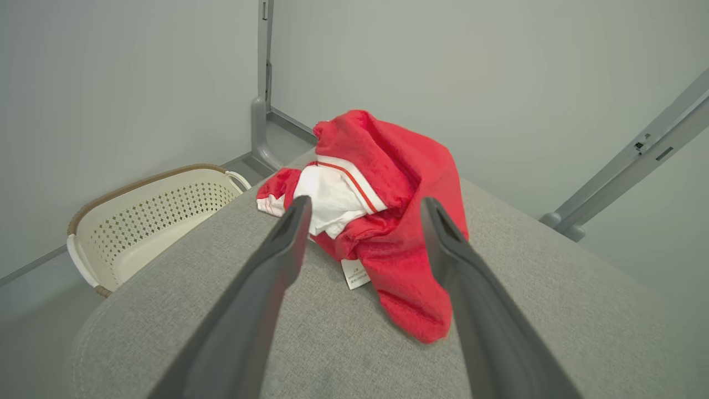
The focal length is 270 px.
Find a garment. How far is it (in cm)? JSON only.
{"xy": [399, 221], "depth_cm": 22.4}
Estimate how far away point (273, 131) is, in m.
1.000
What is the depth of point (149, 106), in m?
0.483
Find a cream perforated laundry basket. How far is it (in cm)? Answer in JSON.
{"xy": [149, 221], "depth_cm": 58.2}
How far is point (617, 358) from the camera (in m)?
0.279
